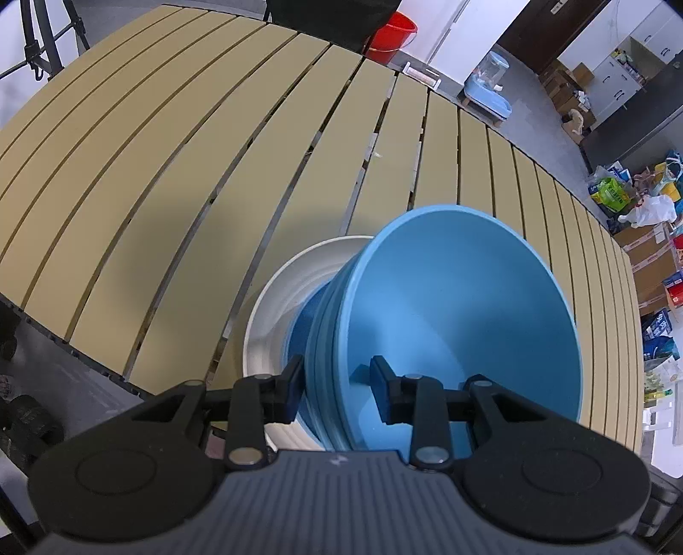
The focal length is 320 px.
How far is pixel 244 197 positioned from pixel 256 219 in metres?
0.02

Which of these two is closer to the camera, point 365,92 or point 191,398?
point 191,398

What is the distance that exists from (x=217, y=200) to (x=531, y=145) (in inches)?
78.86

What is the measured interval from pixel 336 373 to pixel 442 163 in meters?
0.34

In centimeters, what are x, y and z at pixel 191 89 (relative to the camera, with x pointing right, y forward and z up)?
(-16.8, 27.2, 21.7)

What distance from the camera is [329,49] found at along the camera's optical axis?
381 mm

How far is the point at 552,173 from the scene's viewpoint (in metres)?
1.56

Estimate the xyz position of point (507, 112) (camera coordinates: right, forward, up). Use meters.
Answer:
(0.880, 1.365, 0.933)

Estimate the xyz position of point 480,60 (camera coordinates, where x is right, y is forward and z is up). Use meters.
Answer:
(0.662, 1.159, 1.101)

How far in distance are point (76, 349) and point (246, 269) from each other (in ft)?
0.48

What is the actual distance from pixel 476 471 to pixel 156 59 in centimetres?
47.3

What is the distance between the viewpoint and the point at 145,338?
0.612ft

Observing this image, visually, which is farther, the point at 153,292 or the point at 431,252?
the point at 153,292

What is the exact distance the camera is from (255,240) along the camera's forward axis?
0.787 ft

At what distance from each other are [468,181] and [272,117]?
0.803ft

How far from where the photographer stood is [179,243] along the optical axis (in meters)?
0.22

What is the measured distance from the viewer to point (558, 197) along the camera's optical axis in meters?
0.46

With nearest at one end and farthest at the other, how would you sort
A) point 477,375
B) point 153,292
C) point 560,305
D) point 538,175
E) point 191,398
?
1. point 191,398
2. point 560,305
3. point 477,375
4. point 153,292
5. point 538,175

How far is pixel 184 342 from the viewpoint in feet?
0.64

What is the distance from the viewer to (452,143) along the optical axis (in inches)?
15.08

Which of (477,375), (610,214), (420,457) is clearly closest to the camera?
(420,457)

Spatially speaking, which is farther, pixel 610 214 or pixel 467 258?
pixel 610 214

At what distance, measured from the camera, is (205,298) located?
0.21m
